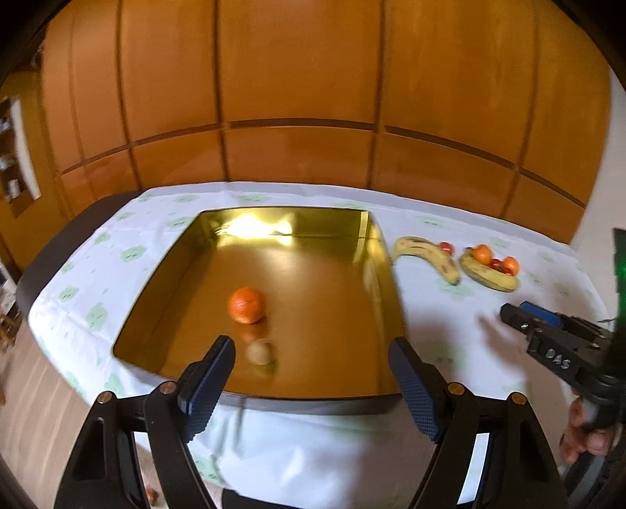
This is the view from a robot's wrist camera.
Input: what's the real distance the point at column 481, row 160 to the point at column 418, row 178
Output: 17.7 cm
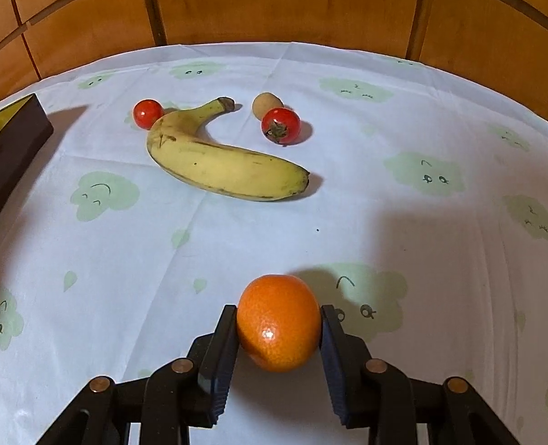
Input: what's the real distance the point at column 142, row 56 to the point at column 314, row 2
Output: 25.8 cm
